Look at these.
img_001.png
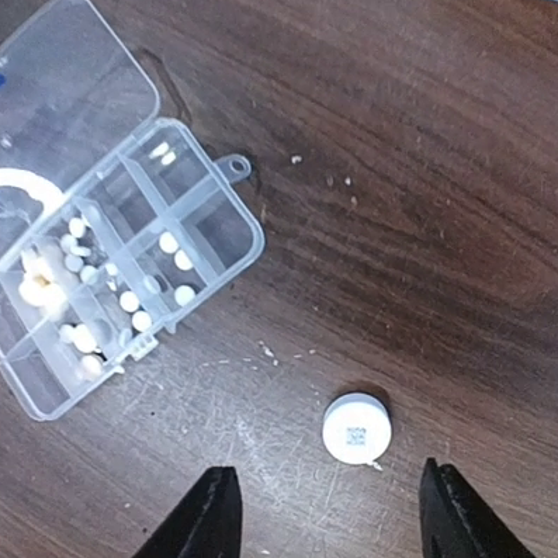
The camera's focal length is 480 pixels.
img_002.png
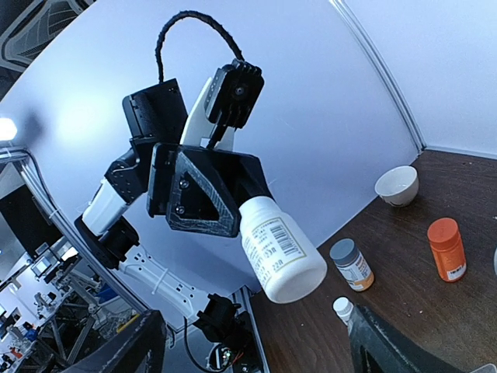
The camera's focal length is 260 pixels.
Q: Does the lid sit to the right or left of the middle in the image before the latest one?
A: left
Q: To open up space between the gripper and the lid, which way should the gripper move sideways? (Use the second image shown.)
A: left
